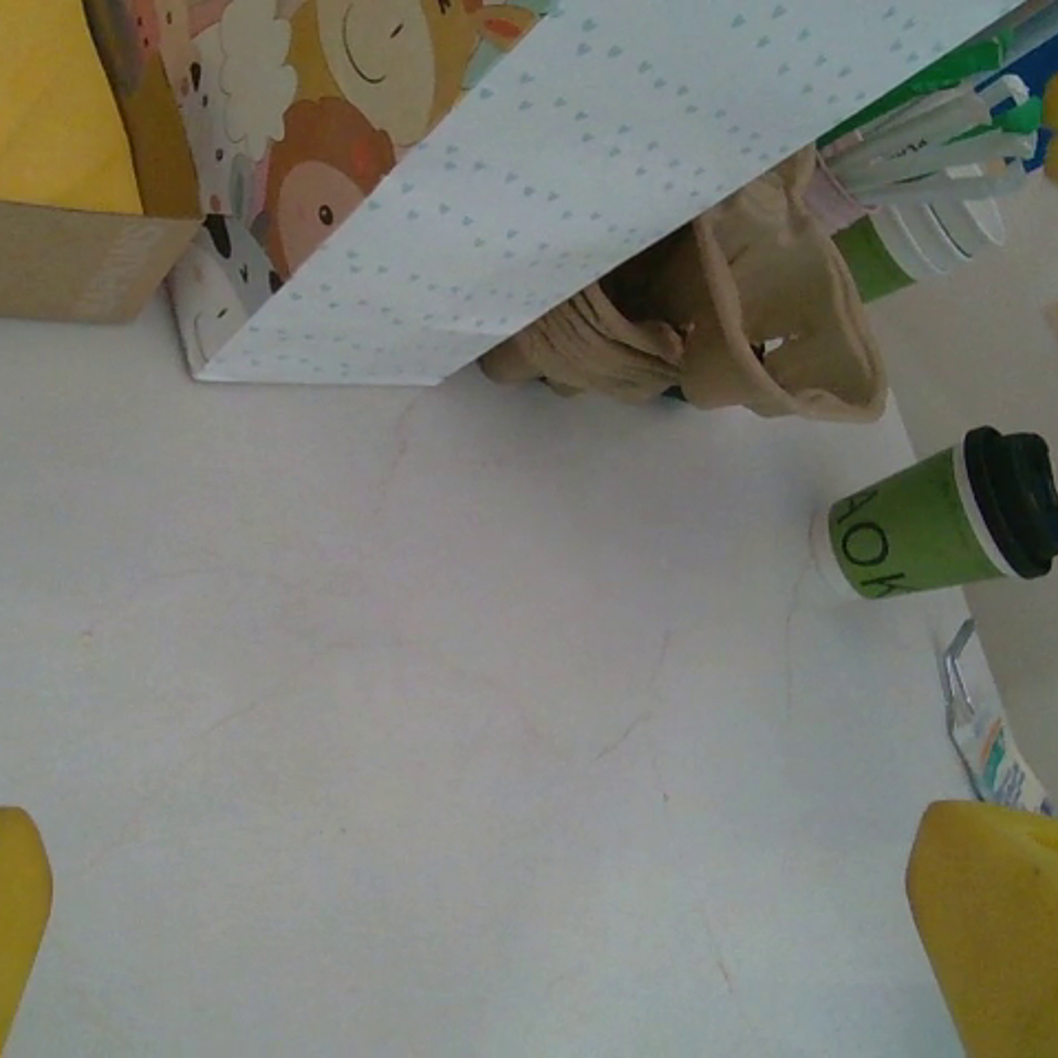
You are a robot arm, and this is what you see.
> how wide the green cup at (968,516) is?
approx. 7.3 cm
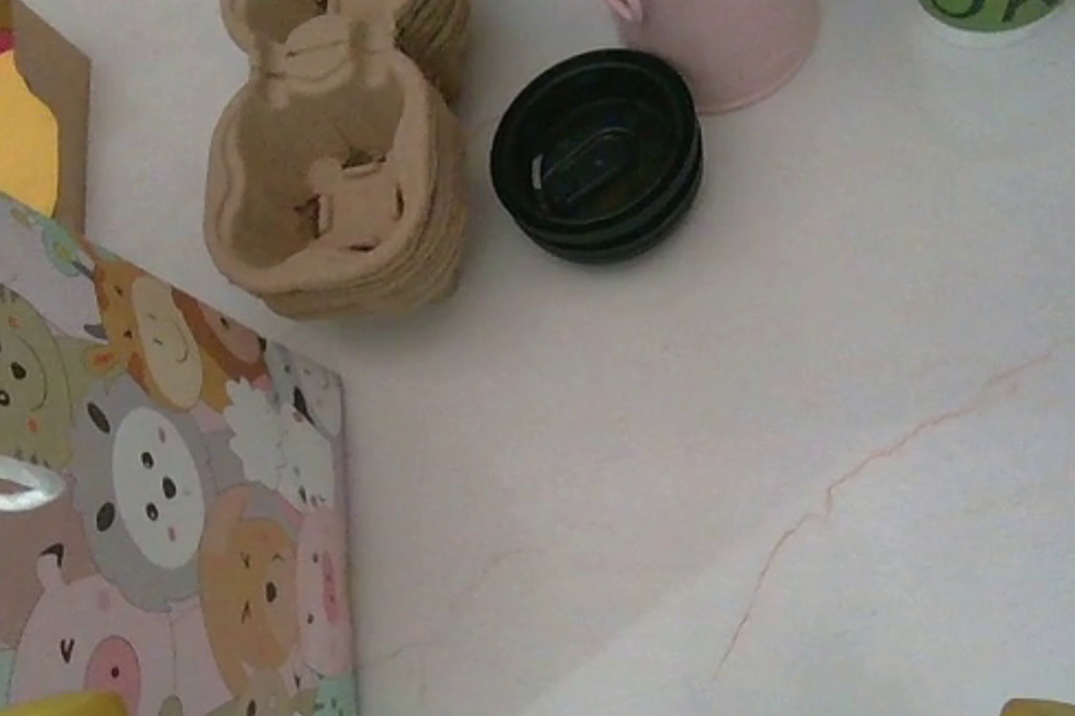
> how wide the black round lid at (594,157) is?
approx. 8.8 cm
